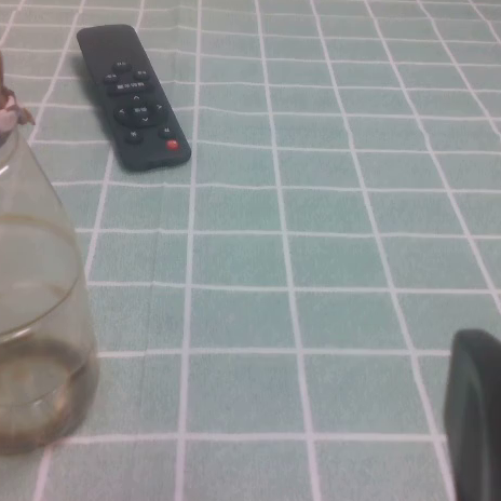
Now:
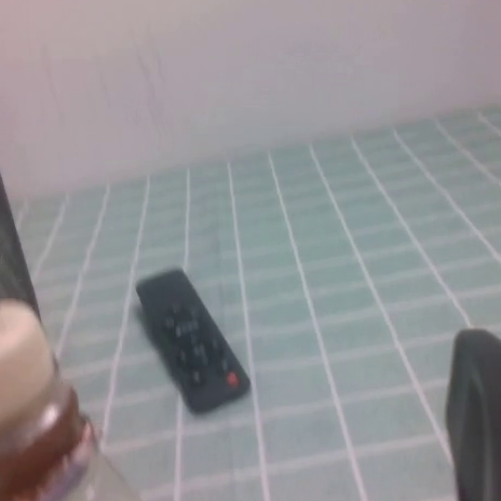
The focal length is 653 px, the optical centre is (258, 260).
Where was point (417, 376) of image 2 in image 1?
[365, 180]
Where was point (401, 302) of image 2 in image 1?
[363, 110]
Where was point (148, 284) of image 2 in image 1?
[92, 35]
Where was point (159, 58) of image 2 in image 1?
out of view
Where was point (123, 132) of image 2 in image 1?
out of view
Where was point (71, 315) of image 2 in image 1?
out of view
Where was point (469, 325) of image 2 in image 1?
[428, 144]
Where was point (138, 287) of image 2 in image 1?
[80, 36]
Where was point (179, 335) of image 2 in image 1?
[120, 90]
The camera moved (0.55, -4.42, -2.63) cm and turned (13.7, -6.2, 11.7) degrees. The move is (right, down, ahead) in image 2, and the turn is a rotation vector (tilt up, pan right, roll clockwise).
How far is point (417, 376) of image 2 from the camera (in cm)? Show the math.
Match in image 1: (365, 180)
Lens distortion: small
With the camera's turn undone = (365, 180) rotated by (-13.7, 6.2, -11.7) degrees = (435, 308)
Shift in y = 308 - 376 = -68 px
Pixels from centre = 308 - 260 = 48 px
Depth = (focal length · move down - pixels from centre · move ahead) / shift = (653 · (-4.42) - 48 · (-2.63)) / (-68) = (-2886.26 - (-126.24)) / (-68) = -2760.02 / (-68) = 40.6 cm
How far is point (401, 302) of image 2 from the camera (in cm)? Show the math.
Match in image 1: (363, 110)
Lens distortion: small
With the camera's turn undone = (363, 110) rotated by (-13.7, 6.2, -11.7) degrees = (416, 241)
Shift in y = 241 - 302 = -61 px
Pixels from centre = 241 - 260 = -19 px
Depth = (focal length · move down - pixels from centre · move ahead) / shift = (653 · (-4.42) - (-19) · (-2.63)) / (-61) = (-2886.26 - 49.97) / (-61) = -2936.23 / (-61) = 48.1 cm
